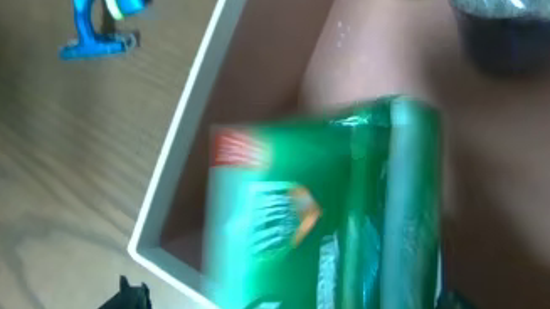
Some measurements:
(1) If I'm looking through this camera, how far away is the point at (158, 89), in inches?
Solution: 10.9 in or so.
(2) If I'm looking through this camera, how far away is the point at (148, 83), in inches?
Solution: 11.0 in or so.
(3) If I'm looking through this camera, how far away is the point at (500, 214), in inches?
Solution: 8.6 in or so.
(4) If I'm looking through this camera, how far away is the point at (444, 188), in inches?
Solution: 8.9 in or so.
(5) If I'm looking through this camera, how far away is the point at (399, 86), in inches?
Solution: 9.1 in or so.
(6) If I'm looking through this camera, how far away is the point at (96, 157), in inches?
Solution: 11.5 in or so.
